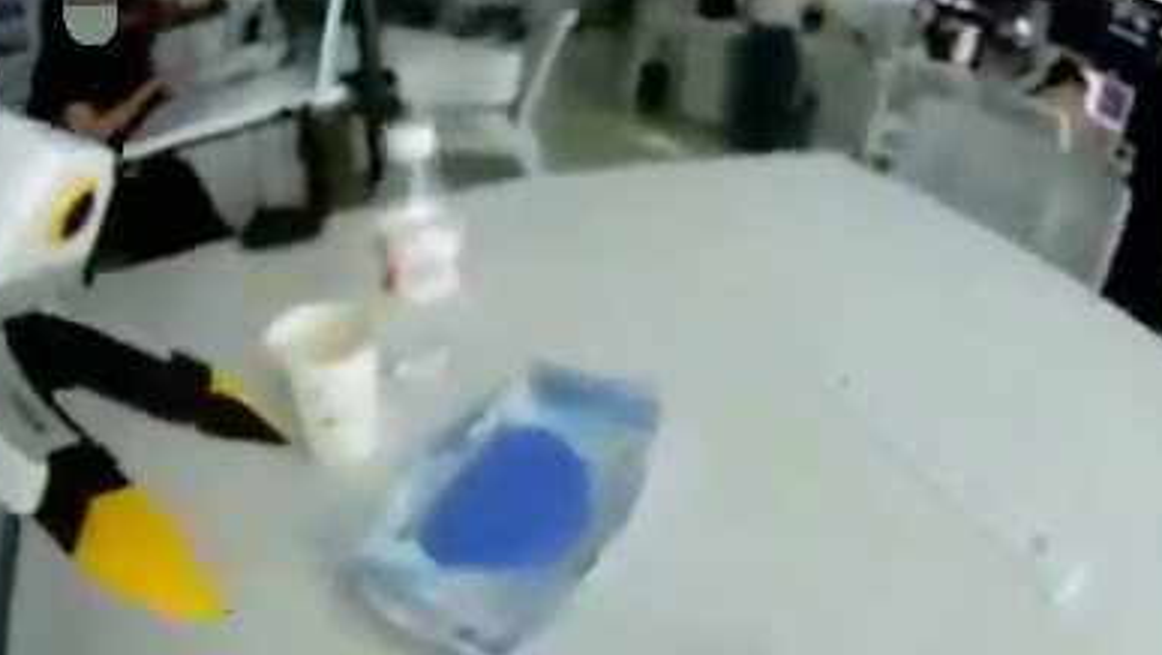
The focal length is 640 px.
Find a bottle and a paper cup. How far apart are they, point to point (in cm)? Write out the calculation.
Bottle: pixel (418, 235), depth ≈ 38.7 cm
Paper cup: pixel (319, 344), depth ≈ 37.9 cm
Gap in the image plane ≈ 9.1 cm
Depth gap = 38.7 - 37.9 = 0.8 cm
Straight-line distance = √(gap in the image plane² + depth gap²) = √(9.1² + 0.8²) = 9.1 cm
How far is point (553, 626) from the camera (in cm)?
29.4
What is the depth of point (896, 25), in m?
2.673
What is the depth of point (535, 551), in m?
0.322
